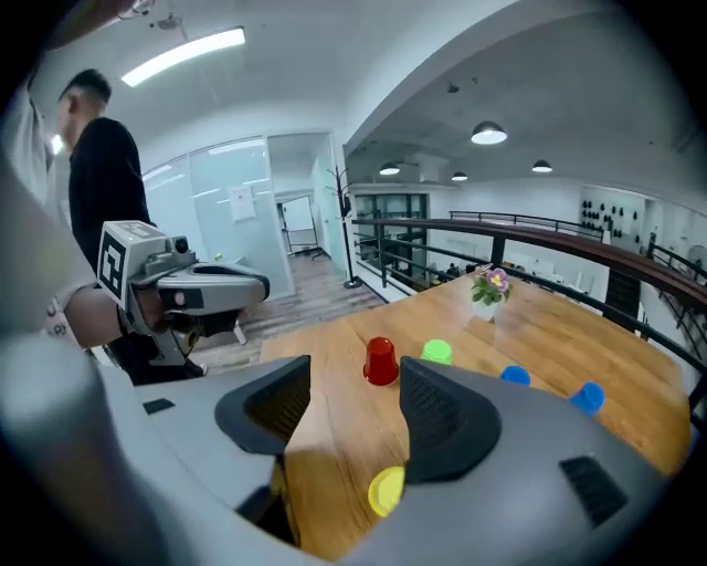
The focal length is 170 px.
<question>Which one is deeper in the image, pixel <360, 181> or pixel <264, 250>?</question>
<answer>pixel <360, 181></answer>
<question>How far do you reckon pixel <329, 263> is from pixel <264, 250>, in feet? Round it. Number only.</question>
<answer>6</answer>
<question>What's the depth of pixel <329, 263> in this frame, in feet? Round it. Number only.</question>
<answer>12</answer>
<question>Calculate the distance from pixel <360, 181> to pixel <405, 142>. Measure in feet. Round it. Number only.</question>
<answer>5</answer>
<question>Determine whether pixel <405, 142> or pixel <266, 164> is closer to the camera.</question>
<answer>pixel <266, 164></answer>
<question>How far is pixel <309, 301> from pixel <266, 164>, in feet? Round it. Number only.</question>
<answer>6</answer>
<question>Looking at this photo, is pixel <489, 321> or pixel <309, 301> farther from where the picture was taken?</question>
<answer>pixel <309, 301></answer>
